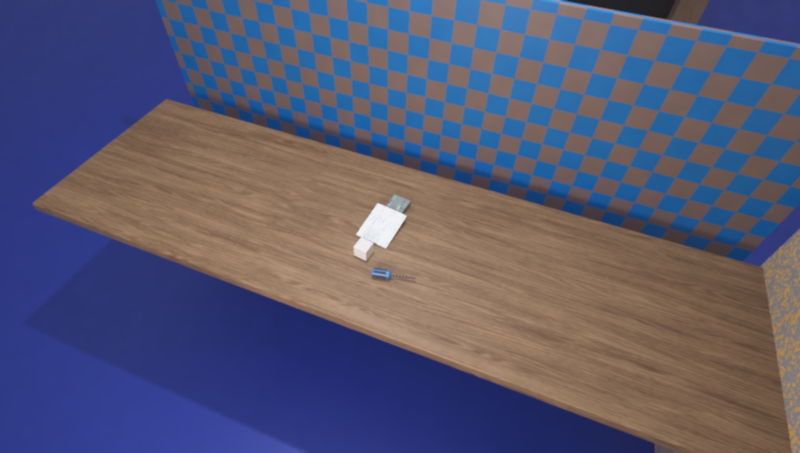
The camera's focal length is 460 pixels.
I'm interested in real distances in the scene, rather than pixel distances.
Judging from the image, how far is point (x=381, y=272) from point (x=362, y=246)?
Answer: approx. 8.4 cm
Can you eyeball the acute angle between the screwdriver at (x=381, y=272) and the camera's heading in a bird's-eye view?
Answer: approx. 83°
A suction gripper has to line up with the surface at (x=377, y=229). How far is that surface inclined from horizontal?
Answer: approx. 9°
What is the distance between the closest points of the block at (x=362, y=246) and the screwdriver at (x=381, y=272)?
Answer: approx. 3.8 cm
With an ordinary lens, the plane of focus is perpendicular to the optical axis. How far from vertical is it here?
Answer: approx. 49°
